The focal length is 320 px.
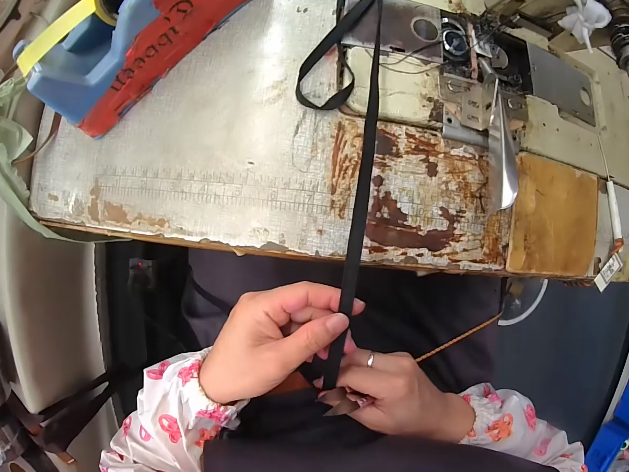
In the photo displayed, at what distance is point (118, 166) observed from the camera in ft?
0.697

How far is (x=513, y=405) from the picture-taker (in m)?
0.226

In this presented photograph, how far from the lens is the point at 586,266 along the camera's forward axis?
0.776ft

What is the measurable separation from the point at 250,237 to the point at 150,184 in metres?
0.088

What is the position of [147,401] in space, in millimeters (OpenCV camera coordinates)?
(-135, 133, 208)

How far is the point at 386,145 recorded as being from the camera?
0.223 metres

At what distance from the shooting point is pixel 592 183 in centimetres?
22.8

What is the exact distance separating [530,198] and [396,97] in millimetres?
141

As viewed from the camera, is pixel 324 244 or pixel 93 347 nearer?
pixel 324 244

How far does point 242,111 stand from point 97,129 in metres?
0.120

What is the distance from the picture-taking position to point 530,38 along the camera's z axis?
22.1 centimetres

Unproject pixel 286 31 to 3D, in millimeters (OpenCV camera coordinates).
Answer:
(-23, -159, 214)

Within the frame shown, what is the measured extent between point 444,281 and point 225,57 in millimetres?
374

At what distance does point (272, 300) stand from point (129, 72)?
0.188 metres

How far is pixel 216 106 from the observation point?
0.215 m

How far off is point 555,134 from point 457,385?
1.019ft

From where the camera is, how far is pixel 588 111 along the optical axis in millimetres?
232

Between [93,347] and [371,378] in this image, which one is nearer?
[371,378]

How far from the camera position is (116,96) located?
0.186m

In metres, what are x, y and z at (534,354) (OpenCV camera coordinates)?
(1.142, 0.636, 1.307)
